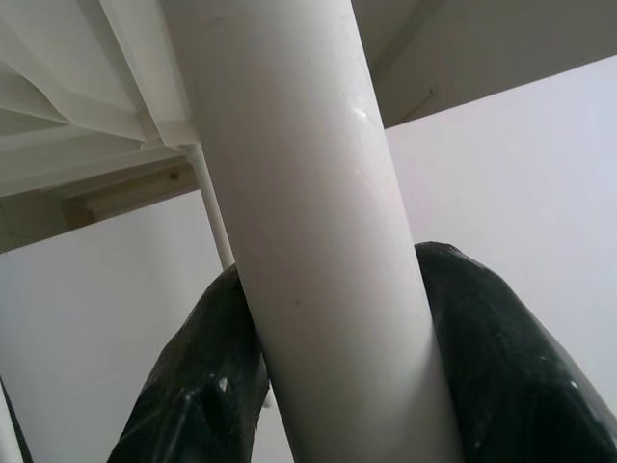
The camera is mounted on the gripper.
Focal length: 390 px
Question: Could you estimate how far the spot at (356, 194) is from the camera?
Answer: around 65 millimeters

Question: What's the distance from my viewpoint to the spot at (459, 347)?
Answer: around 66 millimeters

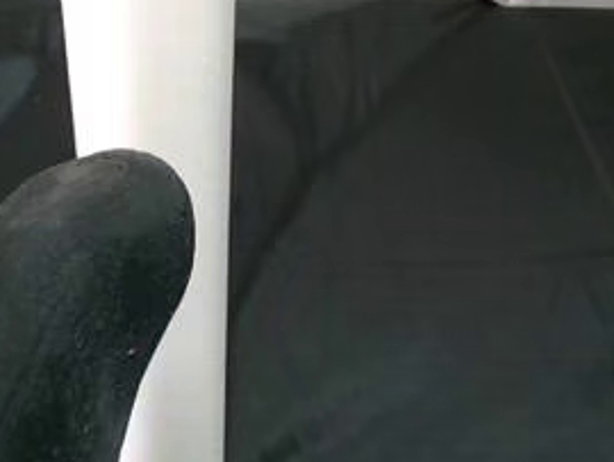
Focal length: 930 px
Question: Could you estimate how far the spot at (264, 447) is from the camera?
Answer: around 294 millimeters

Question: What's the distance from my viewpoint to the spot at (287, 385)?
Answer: around 314 millimeters

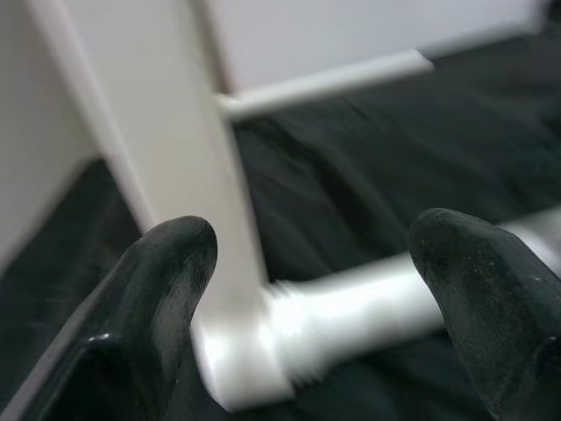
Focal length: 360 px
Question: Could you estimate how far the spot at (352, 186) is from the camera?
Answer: around 372 millimeters

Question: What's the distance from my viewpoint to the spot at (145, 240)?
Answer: around 79 millimeters

